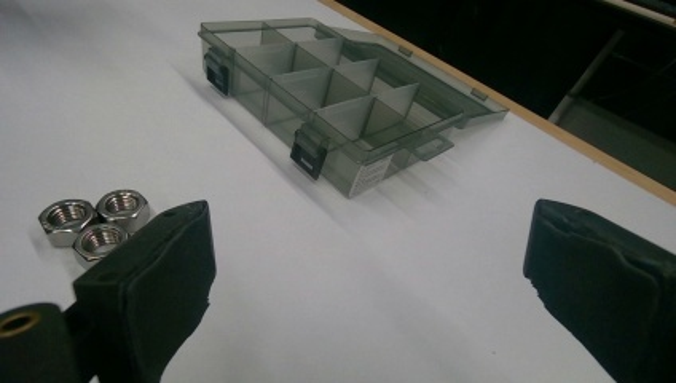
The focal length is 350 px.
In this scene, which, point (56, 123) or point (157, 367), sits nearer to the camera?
point (157, 367)

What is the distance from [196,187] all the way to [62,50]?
0.636ft

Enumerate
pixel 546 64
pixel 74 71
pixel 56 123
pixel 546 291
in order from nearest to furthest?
pixel 546 291, pixel 56 123, pixel 74 71, pixel 546 64

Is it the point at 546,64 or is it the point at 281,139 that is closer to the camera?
the point at 281,139

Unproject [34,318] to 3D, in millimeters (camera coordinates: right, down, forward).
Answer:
(-43, 18, 49)

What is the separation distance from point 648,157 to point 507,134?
151.2 cm

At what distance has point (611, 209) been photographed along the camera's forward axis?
317 millimetres

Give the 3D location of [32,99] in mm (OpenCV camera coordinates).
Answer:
(-204, -61, 230)

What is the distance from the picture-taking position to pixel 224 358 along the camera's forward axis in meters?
0.146

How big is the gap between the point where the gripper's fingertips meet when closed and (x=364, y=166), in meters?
0.105

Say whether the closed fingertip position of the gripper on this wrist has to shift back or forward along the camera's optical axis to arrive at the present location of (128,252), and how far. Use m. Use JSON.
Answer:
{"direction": "back", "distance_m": 0.047}

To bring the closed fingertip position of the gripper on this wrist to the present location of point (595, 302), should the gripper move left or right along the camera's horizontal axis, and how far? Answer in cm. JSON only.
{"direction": "right", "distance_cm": 4.2}

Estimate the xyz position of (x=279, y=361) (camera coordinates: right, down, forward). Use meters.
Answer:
(-0.025, 0.075, 0.151)

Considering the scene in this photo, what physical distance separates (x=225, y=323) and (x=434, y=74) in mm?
377

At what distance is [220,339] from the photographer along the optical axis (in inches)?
5.96

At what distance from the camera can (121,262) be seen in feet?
0.203

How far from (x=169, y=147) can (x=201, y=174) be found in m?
0.034

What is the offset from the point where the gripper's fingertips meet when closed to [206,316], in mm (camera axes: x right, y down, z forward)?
(-68, 50, 44)

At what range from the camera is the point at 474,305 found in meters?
0.201

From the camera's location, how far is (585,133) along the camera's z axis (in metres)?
1.501

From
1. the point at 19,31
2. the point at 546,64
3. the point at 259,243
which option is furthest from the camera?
the point at 546,64

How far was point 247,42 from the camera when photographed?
0.320 metres

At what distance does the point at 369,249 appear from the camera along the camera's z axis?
210 millimetres

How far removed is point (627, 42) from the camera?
133.2 cm

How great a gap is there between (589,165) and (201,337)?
41.0 cm

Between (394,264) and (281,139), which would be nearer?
(394,264)

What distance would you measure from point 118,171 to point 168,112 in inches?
2.80
